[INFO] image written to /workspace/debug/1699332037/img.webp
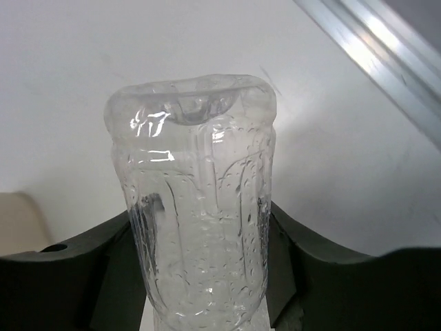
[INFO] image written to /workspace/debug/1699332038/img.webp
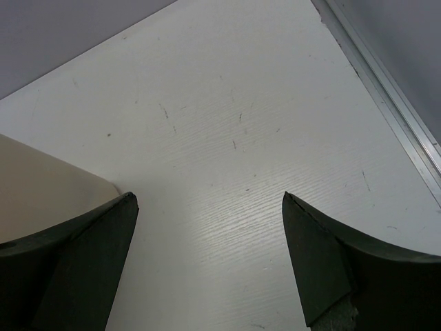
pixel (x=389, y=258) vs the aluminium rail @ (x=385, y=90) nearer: pixel (x=389, y=258)
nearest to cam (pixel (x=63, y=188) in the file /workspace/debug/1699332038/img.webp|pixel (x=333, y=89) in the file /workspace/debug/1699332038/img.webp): pixel (x=63, y=188) in the file /workspace/debug/1699332038/img.webp
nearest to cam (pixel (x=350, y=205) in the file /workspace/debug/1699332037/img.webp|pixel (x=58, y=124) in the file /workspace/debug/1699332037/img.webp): pixel (x=350, y=205) in the file /workspace/debug/1699332037/img.webp
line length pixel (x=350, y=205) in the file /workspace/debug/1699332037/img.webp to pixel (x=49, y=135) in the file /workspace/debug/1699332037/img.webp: 14.0 inches
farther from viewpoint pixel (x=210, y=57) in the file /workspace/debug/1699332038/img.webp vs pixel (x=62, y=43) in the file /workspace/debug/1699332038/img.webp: pixel (x=62, y=43) in the file /workspace/debug/1699332038/img.webp
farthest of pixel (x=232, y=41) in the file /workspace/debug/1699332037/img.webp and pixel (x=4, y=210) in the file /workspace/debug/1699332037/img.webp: pixel (x=4, y=210) in the file /workspace/debug/1699332037/img.webp
